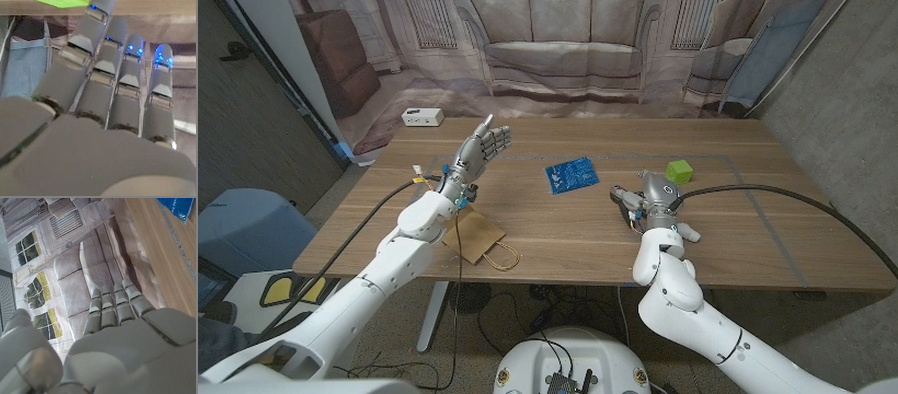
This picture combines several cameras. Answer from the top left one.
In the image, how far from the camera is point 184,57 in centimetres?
58.5

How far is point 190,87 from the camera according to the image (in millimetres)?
578

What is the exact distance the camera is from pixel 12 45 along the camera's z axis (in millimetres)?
768

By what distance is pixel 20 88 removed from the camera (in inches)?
30.02

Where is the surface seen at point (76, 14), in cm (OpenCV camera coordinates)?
(-6.1, -23.5, 70.5)

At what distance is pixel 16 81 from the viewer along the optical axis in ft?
2.499

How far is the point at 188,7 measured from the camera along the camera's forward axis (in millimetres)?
518

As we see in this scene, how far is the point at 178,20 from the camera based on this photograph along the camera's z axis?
60.6 cm

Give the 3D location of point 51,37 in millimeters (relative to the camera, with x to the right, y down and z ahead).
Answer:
(-142, -184, 773)

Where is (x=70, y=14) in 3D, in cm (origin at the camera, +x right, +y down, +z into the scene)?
(-8.0, -23.7, 71.6)

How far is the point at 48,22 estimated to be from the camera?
0.764 meters

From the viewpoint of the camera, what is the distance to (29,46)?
0.762 metres
